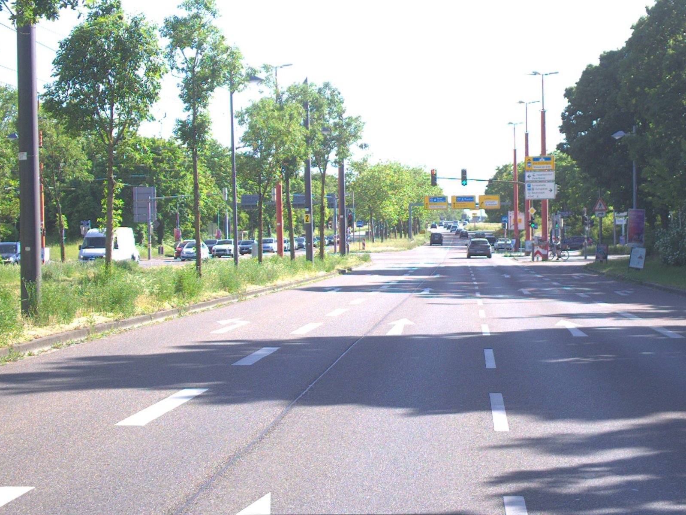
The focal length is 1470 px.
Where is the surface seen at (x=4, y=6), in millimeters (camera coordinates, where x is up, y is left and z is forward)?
(3072, 4166, 18134)

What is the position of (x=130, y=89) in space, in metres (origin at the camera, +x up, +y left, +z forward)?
(3.26, 4.15, 28.78)

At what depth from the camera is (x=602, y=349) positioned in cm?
1991

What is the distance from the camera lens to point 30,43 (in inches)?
897

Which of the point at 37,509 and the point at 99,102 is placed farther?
the point at 99,102

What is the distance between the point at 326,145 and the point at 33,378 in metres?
42.5

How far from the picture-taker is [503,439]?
1113 centimetres

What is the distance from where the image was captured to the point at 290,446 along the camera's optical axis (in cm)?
1071

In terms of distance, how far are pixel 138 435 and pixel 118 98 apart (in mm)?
18903

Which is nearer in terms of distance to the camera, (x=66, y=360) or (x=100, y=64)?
(x=66, y=360)

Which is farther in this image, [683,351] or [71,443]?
[683,351]

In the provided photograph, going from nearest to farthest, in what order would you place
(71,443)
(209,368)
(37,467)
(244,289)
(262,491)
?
(262,491) < (37,467) < (71,443) < (209,368) < (244,289)

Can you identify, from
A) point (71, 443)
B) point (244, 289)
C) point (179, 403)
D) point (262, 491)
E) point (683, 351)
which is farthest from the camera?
point (244, 289)

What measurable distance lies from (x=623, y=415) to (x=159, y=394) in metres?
4.44

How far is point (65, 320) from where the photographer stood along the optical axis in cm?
2187

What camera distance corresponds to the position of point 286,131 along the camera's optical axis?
47721 mm

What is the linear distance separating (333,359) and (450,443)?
24.3 feet

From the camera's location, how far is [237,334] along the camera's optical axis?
2262 cm

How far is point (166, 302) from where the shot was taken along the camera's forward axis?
1117 inches

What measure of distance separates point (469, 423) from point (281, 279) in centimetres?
3230

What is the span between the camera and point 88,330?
2174 cm

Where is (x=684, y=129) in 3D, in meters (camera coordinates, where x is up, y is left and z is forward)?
(4.65, -12.51, 53.70)

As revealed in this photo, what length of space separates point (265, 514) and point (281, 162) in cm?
4072
